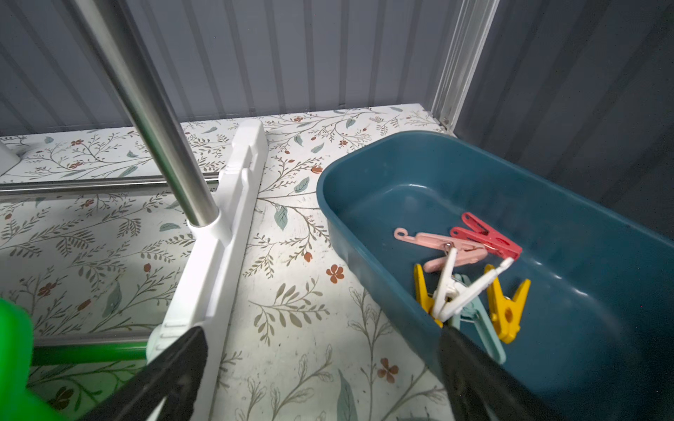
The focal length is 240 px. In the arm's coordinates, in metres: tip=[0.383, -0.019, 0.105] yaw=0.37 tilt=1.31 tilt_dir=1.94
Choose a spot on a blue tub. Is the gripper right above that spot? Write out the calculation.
Blue tub: at (364, 171)
Where the gripper would land: (328, 398)
Error right in the picture ≈ 0.037 m
Error up in the picture ≈ 0.167 m
Picture right, in the arm's axes = (cos(yaw), sin(yaw)) = (cos(0.37), sin(0.37)) = (0.932, 0.362)
Picture up, in the arm's axes = (-sin(yaw), cos(yaw)) = (-0.362, 0.932)
Move = error right × picture right + error up × picture up = 0.037 × (0.932, 0.362) + 0.167 × (-0.362, 0.932) = (-0.026, 0.169) m
Target = tip + move = (0.383, -0.019) + (-0.026, 0.169) = (0.357, 0.150) m
Distance to move = √((-0.026)² + 0.169²) = 0.171 m
Lined up (within 0.02 m)? 0.171 ≥ 0.02, so no
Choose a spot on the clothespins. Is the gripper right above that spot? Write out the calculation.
Clothespins: at (475, 253)
Where the gripper would land: (328, 398)
Error right in the picture ≈ 0.128 m
Error up in the picture ≈ 0.092 m
Picture right, in the arm's axes = (cos(yaw), sin(yaw)) = (cos(0.37), sin(0.37)) = (0.932, 0.362)
Picture up, in the arm's axes = (-sin(yaw), cos(yaw)) = (-0.362, 0.932)
Move = error right × picture right + error up × picture up = 0.128 × (0.932, 0.362) + 0.092 × (-0.362, 0.932) = (0.086, 0.132) m
Target = tip + move = (0.383, -0.019) + (0.086, 0.132) = (0.469, 0.113) m
Distance to move = √(0.086² + 0.132²) = 0.158 m
Lined up (within 0.02 m)? 0.158 ≥ 0.02, so no
